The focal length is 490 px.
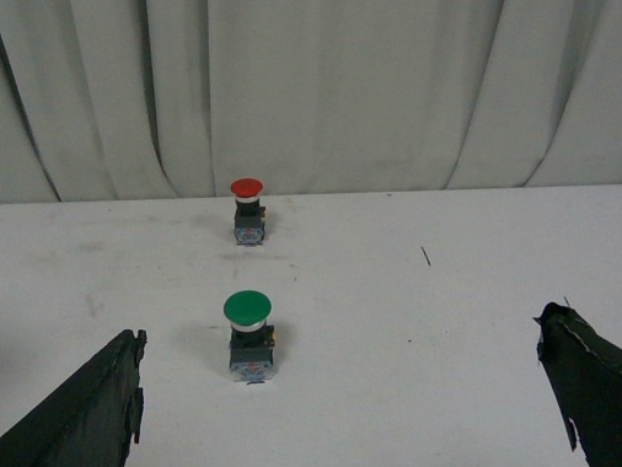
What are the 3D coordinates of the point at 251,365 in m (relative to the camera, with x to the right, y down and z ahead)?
(-0.050, 0.109, 0.405)

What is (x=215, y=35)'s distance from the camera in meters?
0.549

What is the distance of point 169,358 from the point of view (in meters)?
0.444

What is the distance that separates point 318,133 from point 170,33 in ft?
0.724

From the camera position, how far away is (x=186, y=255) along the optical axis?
583mm

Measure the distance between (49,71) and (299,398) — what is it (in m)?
0.481

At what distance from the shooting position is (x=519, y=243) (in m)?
0.609

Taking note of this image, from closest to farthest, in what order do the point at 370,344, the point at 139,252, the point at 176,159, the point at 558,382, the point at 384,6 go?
the point at 558,382 < the point at 370,344 < the point at 384,6 < the point at 139,252 < the point at 176,159

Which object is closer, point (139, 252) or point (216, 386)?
point (216, 386)

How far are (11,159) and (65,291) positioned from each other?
9.74 inches

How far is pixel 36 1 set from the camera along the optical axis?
0.523 m

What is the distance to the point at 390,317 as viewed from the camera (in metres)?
0.495

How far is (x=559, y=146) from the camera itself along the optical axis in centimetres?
67.6

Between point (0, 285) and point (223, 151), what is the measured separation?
31.2 cm

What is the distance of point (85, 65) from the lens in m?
0.556

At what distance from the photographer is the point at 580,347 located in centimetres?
9.1

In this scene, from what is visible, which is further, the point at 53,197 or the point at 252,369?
the point at 53,197

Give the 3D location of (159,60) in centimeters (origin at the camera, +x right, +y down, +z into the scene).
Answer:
(-18.0, -20.5, 56.5)

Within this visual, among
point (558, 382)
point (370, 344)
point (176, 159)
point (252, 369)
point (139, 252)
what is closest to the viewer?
point (558, 382)

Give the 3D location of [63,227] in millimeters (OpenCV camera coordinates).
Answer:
(-331, -7, 633)

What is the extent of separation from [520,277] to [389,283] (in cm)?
14.6

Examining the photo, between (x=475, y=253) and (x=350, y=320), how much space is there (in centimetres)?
19.4

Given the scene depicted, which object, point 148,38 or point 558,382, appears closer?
point 558,382
